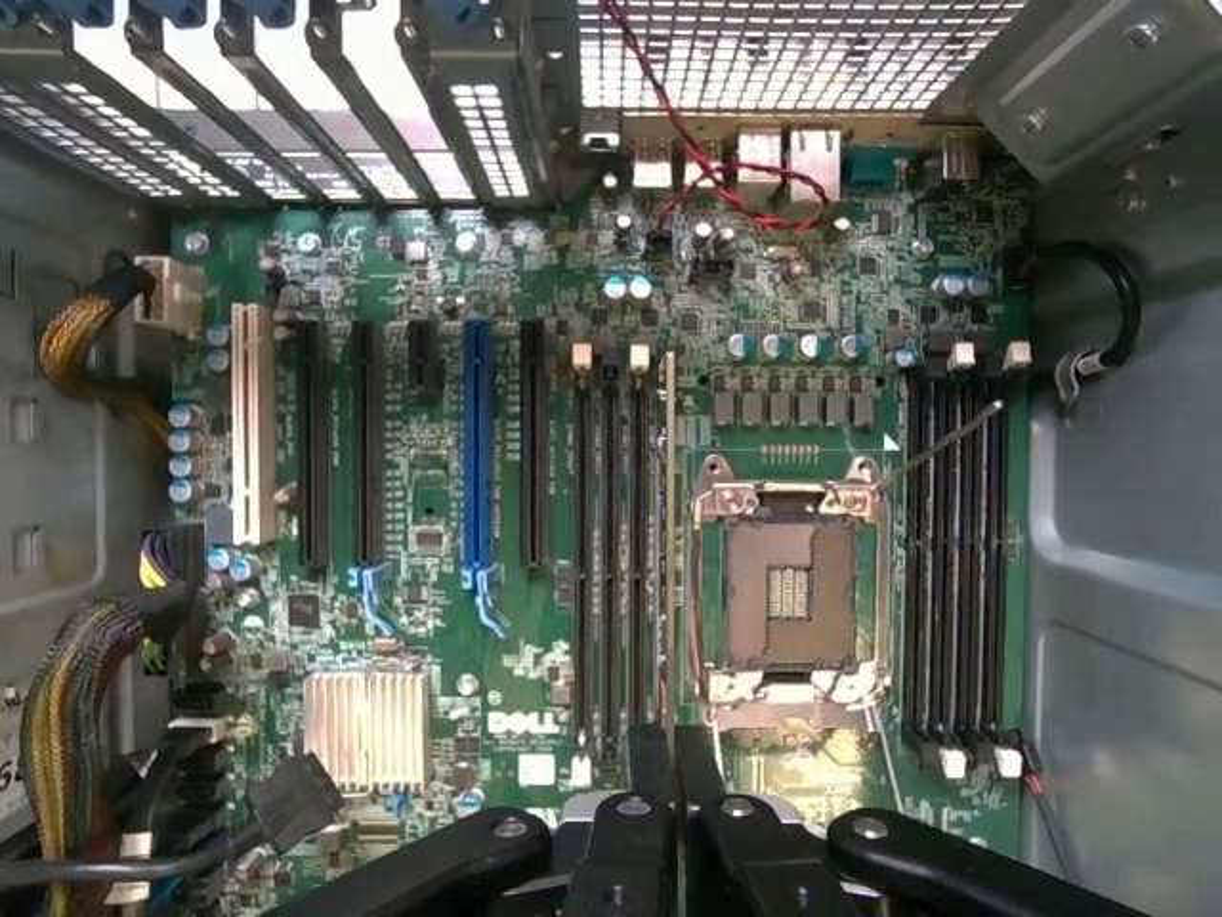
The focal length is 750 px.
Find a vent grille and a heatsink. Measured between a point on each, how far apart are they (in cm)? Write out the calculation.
Vent grille: at (764, 48), depth ≈ 20.5 cm
Heatsink: at (363, 726), depth ≈ 27.8 cm
Gap in the image plane ≈ 25.0 cm
Depth gap = 27.8 − 20.5 = 7.3 cm
Total distance = √(gap in the image plane² + depth gap²) = √(25.0² + 7.3²) = 26.0 cm
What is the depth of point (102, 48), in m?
0.17
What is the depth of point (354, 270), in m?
0.28
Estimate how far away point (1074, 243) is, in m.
0.25
